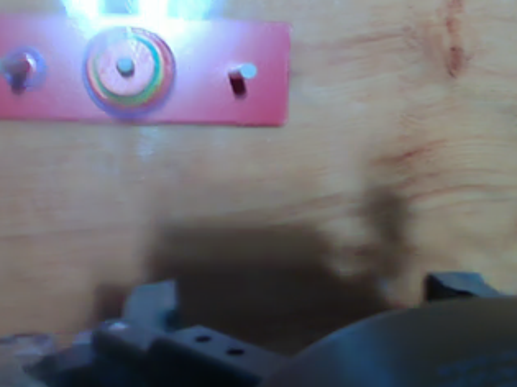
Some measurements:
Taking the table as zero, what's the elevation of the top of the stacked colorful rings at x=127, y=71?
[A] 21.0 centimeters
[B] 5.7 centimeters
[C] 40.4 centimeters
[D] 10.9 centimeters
B
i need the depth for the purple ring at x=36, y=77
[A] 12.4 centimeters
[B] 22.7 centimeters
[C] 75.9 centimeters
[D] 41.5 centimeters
D
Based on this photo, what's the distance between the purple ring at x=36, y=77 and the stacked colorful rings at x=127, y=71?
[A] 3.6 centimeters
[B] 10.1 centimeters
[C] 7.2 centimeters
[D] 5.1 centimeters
C
